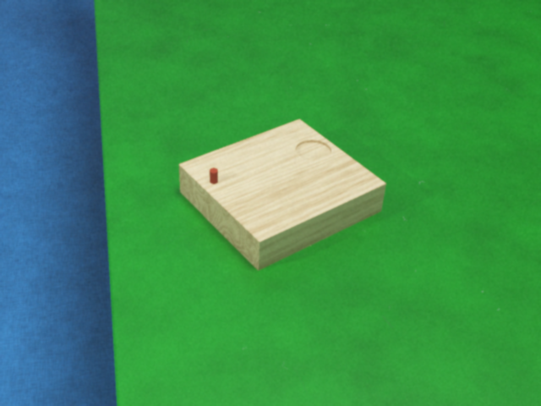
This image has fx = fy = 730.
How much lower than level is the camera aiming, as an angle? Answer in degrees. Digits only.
39
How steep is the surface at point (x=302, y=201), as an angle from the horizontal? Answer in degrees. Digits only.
0
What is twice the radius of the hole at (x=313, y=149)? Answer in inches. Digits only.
1.4
